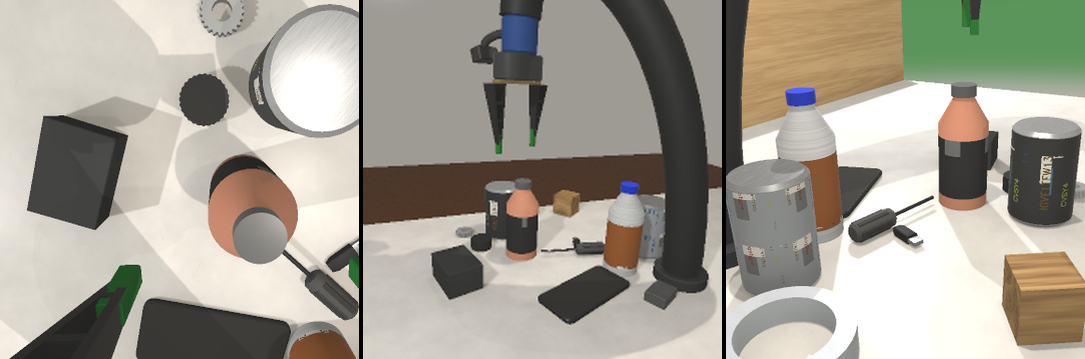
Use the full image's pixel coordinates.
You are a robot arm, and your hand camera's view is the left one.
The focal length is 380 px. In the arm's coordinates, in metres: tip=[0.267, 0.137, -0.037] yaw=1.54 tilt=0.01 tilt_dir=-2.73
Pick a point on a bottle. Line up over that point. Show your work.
Bottle: at (251, 202)
Spot straight below the gripper: (237, 228)
Error right in the picture ≈ 0.010 m
Error up in the picture ≈ 0.008 m
Picture right, in the arm's axes = (cos(yaw), sin(yaw)) = (cos(1.54), sin(1.54)) = (0.031, 1.000)
Picture up, in the arm's axes = (-sin(yaw), cos(yaw)) = (-1.000, 0.031)
Move = error right × picture right + error up × picture up = 0.010 × (0.031, 1.000) + 0.008 × (-1.000, 0.031) = (-0.008, 0.010) m
Goal = tip + move = (0.267, 0.137) + (-0.008, 0.010) = (0.259, 0.147) m
Length of the move = √((-0.008)² + 0.010²) = 0.013 m
Lined up already (within 0.02 m)? 0.013 < 0.02, so yes
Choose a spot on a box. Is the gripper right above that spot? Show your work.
Box: at (75, 170)
Spot straight below the gripper: (237, 228)
Error right in the picture ≈ -0.123 m
Error up in the picture ≈ 0.019 m
Picture right, in the arm's axes = (cos(yaw), sin(yaw)) = (cos(1.54), sin(1.54)) = (0.031, 1.000)
Picture up, in the arm's axes = (-sin(yaw), cos(yaw)) = (-1.000, 0.031)
Move = error right × picture right + error up × picture up = -0.123 × (0.031, 1.000) + 0.019 × (-1.000, 0.031) = (-0.023, -0.122) m
Goal = tip + move = (0.267, 0.137) + (-0.023, -0.122) = (0.244, 0.015) m
Length of the move = √((-0.023)² + (-0.122)²) = 0.124 m
Lined up (within 0.02 m)? 0.124 ≥ 0.02, so no
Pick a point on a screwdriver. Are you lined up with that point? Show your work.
Screwdriver: at (328, 291)
Spot straight below the gripper: (237, 228)
Error right in the picture ≈ 0.090 m
Error up in the picture ≈ -0.103 m
Picture right, in the arm's axes = (cos(yaw), sin(yaw)) = (cos(1.54), sin(1.54)) = (0.031, 1.000)
Picture up, in the arm's axes = (-sin(yaw), cos(yaw)) = (-1.000, 0.031)
Move = error right × picture right + error up × picture up = 0.090 × (0.031, 1.000) + (-0.103) × (-1.000, 0.031) = (0.106, 0.087) m
Goal = tip + move = (0.267, 0.137) + (0.106, 0.087) = (0.373, 0.224) m
Length of the move = √(0.106² + 0.087²) = 0.137 m
Lined up (within 0.02 m)? 0.137 ≥ 0.02, so no
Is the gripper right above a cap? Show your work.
Cap: at (204, 99)
Spot straight below the gripper: (237, 228)
Error right in the picture ≈ -0.019 m
Error up in the picture ≈ 0.070 m
Picture right, in the arm's axes = (cos(yaw), sin(yaw)) = (cos(1.54), sin(1.54)) = (0.031, 1.000)
Picture up, in the arm's axes = (-sin(yaw), cos(yaw)) = (-1.000, 0.031)
Move = error right × picture right + error up × picture up = -0.019 × (0.031, 1.000) + 0.070 × (-1.000, 0.031) = (-0.071, -0.017) m
Goal = tip + move = (0.267, 0.137) + (-0.071, -0.017) = (0.196, 0.120) m
Length of the move = √((-0.071)² + (-0.017)²) = 0.073 m
Lined up (within 0.02 m)? 0.073 ≥ 0.02, so no
